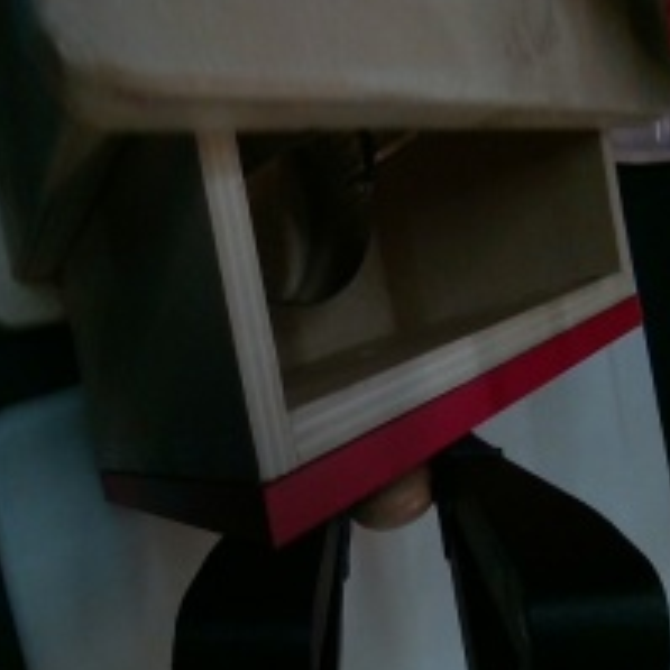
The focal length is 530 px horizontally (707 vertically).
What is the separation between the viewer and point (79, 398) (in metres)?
0.121

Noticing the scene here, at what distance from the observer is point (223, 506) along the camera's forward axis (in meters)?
0.080

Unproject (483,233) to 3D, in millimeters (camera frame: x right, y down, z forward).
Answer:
(42, -21, 146)

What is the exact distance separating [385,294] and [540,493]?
3.24 inches

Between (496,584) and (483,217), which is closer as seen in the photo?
(496,584)

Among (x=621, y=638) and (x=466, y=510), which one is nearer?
(x=621, y=638)

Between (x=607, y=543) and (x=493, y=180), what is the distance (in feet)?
0.273

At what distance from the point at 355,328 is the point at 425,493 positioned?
55 mm

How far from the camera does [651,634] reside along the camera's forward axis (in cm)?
6.8

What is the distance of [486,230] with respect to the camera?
0.146 meters

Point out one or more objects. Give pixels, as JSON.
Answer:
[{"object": "round metal cutter", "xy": [331, 223]}]

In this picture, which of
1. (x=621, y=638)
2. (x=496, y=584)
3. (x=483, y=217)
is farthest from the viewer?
(x=483, y=217)

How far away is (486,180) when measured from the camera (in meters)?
0.143

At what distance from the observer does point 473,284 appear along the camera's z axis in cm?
15.0

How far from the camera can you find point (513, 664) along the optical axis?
0.103 m

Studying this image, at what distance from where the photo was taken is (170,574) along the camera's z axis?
129 mm

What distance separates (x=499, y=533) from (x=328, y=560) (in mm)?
33

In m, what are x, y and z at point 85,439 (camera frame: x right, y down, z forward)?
(-0.057, 0.018, 0.122)
